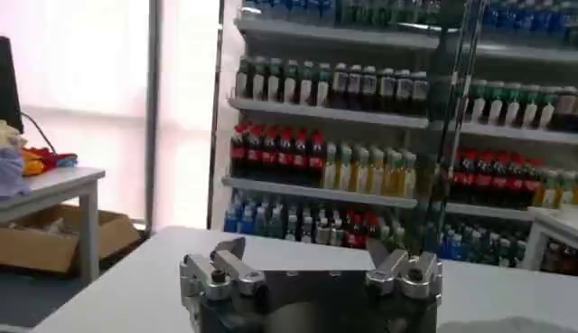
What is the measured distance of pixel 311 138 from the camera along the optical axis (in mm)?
1416

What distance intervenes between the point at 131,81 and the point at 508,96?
2.140 metres

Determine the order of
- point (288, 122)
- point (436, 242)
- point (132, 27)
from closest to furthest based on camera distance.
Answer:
point (436, 242) < point (288, 122) < point (132, 27)

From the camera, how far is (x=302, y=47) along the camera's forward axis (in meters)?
1.566

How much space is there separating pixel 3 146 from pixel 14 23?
1744 millimetres

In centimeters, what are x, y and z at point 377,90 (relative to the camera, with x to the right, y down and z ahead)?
(39.3, -35.3, 132.8)

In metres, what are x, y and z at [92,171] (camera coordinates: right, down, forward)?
(-0.668, 0.004, 1.001)

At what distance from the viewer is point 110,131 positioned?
6.676 ft

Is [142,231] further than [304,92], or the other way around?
[142,231]

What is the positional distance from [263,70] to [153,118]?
101.8 cm

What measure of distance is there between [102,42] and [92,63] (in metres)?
0.158

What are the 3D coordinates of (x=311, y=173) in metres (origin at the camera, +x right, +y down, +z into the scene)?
(0.099, 0.014, 1.393)

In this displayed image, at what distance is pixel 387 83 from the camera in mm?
1317

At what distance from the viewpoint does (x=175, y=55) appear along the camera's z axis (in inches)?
75.19

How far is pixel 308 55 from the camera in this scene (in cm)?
160.0

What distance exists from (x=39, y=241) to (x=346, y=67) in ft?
6.204

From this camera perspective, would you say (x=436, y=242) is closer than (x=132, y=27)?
Yes

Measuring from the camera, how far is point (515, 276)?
57.6cm

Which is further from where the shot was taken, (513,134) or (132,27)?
(132,27)

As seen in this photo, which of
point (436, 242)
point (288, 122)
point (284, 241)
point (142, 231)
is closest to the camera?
point (284, 241)

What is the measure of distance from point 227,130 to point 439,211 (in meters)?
0.986

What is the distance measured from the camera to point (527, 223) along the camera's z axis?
150.9 cm

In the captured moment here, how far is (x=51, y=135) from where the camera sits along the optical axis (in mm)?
2064
